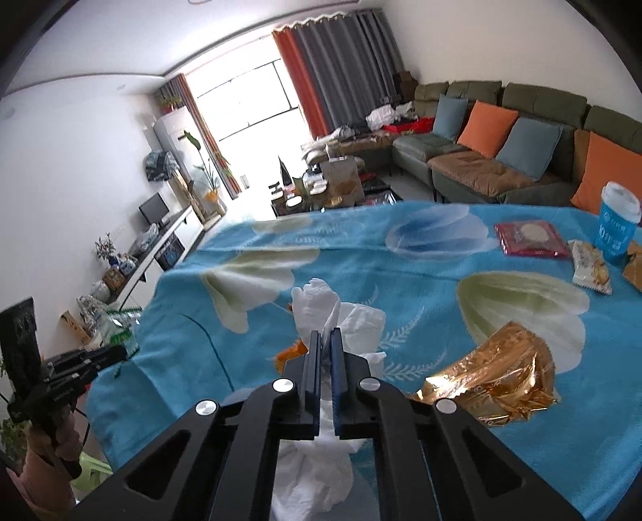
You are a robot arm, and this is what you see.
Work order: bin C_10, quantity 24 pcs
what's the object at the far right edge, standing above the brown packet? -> It's a blue paper cup with a white lid.
From the red packet located at (529, 238), how far is the sofa located at (476, 170)? No need to be exact. -> The red packet located at (529, 238) and the sofa located at (476, 170) are 1.1 m apart.
How far into the scene is the red packet located at (529, 238), counting from the camera? No need to be exact. -> The red packet located at (529, 238) is at a depth of 0.2 m.
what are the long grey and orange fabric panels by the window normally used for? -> Blocking light and giving privacy
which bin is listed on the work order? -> The work order lists bin C_10.
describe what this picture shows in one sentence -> A black gripper reaches over white crumpled tissue on a blue floral cloth with some packets and a cup, in a living room with a green sofa and a bright window.
